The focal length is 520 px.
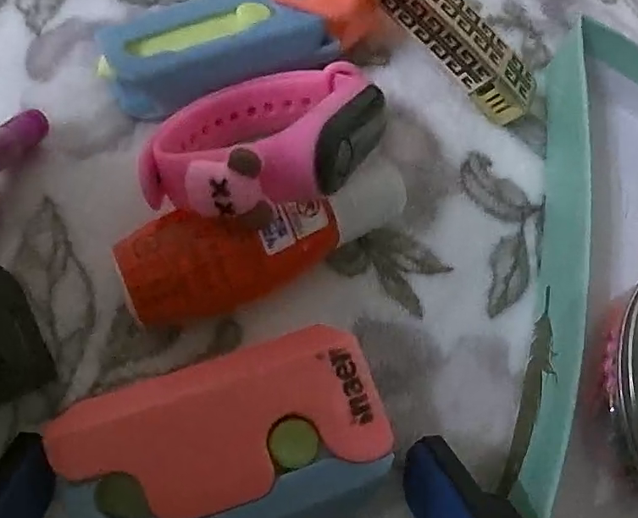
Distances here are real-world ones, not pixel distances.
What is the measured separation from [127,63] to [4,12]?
0.272 feet

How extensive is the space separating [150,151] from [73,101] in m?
0.055

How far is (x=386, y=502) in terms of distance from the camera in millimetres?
115

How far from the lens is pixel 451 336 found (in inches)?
5.31

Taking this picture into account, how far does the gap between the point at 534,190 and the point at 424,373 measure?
0.073 metres

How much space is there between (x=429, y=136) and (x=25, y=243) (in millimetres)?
124

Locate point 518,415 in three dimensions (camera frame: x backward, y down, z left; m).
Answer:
(-0.129, 0.040, -0.055)

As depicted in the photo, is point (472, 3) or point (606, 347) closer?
point (606, 347)

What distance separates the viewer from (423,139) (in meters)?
0.159

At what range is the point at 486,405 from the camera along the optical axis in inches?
5.07

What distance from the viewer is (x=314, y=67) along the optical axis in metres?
0.155

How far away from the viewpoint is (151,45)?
0.139m

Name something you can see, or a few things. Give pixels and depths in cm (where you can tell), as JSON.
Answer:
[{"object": "patterned bar", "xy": [450, 16], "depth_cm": 14.9}, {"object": "pink watch", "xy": [268, 140]}, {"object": "blue-and-yellow case", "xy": [208, 42], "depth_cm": 14.1}, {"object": "orange bottle", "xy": [216, 262], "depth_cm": 11.4}, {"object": "teal-rimmed white tray", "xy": [558, 241], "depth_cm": 13.5}, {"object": "coral-and-blue case", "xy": [225, 460], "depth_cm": 9.6}]

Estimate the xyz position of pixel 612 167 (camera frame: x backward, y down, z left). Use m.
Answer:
(-0.167, -0.034, -0.108)

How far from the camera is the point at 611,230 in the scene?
0.510 feet

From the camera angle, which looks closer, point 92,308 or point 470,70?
point 92,308

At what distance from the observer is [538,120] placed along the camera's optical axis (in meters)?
0.172

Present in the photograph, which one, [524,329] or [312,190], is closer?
[312,190]
